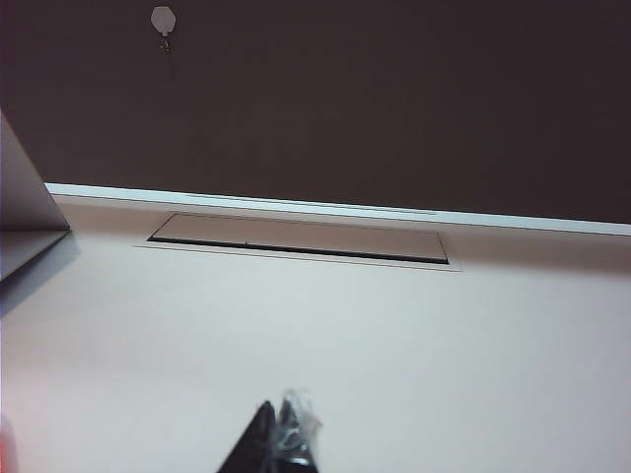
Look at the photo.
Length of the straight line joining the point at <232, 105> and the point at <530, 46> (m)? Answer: 0.380 m
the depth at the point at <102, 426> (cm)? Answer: 29.6 cm
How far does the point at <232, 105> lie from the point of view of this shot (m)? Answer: 0.599 m
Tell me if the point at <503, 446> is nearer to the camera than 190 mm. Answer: no
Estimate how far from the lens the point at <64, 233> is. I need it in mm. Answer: 561 mm
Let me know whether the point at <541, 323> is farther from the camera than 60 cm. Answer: no
